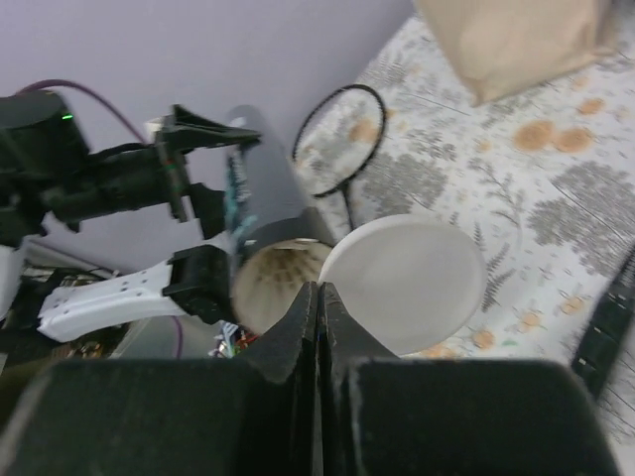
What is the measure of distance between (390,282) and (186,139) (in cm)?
26.5

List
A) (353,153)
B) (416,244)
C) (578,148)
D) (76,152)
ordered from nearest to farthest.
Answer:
(416,244)
(76,152)
(578,148)
(353,153)

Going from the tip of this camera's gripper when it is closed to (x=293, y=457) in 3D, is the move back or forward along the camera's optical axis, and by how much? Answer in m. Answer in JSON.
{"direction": "back", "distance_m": 0.088}

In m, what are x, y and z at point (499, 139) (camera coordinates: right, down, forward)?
(0.200, -0.116, 0.433)

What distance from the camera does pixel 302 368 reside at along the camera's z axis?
0.071 meters

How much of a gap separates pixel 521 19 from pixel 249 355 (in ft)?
1.464

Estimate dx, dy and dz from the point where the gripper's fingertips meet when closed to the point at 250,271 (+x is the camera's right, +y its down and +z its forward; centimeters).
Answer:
(-3.4, -0.5, 5.0)

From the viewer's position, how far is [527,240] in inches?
14.27

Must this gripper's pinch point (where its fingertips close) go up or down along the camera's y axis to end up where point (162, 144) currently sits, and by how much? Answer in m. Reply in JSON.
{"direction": "up", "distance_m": 0.106}

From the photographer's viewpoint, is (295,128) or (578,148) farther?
(295,128)

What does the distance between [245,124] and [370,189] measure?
0.665 feet

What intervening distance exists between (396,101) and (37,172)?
0.471m

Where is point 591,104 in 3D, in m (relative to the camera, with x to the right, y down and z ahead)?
(0.266, -0.135, 0.378)

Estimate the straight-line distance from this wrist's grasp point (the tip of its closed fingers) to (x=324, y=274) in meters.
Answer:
0.012

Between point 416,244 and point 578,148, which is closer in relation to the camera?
point 416,244

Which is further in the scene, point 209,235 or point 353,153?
point 353,153

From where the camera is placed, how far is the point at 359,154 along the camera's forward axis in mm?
595

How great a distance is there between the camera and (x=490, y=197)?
0.409 m

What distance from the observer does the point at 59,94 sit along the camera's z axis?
1.056 feet

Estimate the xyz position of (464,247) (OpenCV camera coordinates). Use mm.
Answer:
(51, 2, 137)

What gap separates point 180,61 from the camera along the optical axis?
0.636 metres

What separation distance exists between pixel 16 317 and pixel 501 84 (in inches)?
26.12

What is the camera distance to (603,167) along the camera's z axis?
1.128 ft

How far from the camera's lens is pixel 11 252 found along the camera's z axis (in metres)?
0.398

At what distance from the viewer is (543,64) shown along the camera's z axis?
40.8 centimetres

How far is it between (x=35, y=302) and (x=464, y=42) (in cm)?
62.7

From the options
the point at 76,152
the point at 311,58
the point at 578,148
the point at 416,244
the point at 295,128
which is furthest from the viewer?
the point at 295,128
